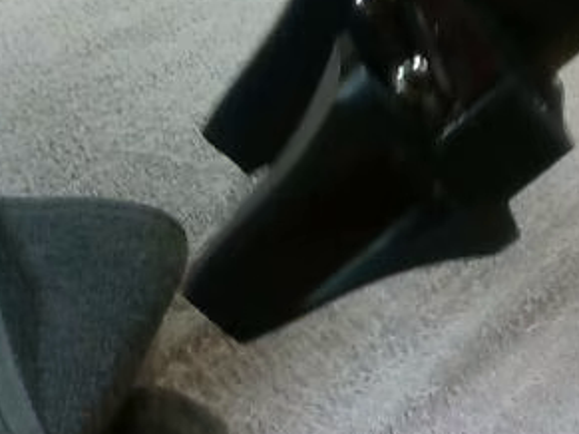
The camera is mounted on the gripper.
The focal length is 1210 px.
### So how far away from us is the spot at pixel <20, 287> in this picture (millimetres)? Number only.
389

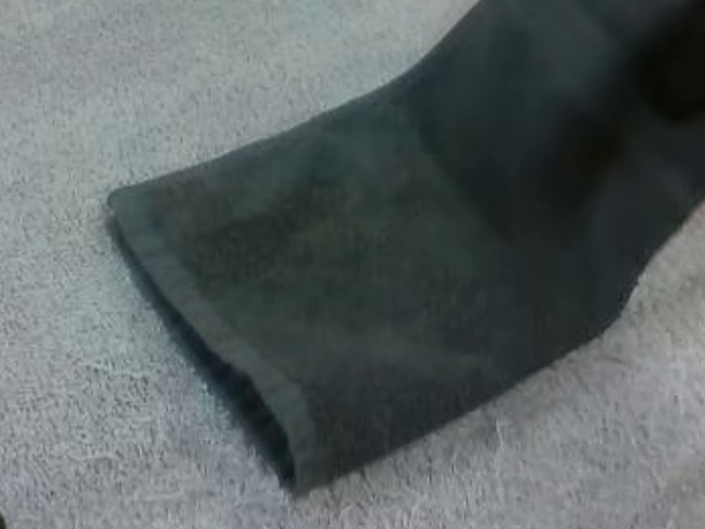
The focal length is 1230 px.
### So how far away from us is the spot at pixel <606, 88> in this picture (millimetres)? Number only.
487

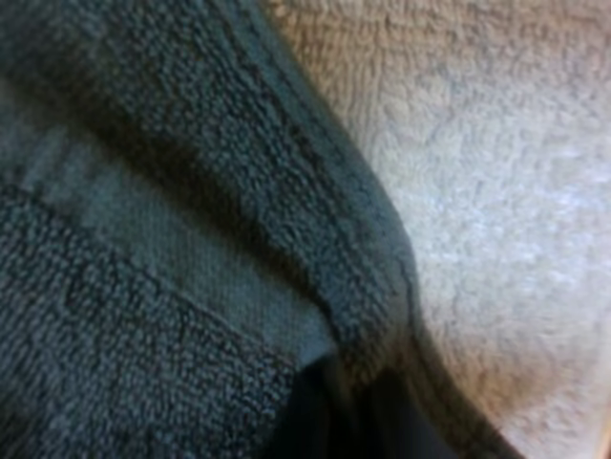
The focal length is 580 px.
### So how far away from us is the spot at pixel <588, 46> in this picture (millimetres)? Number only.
98

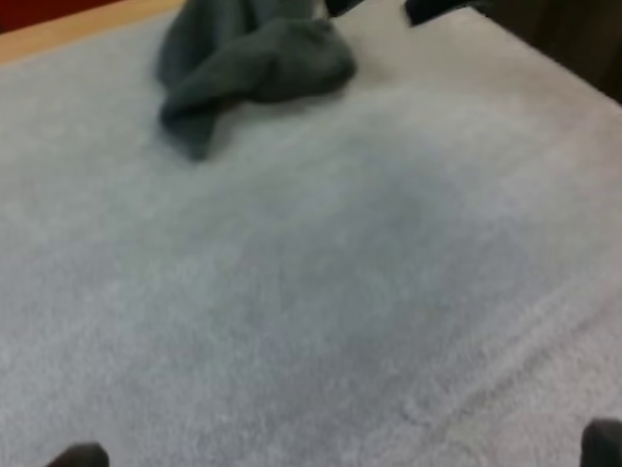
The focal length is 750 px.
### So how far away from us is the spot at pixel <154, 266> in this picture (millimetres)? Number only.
459

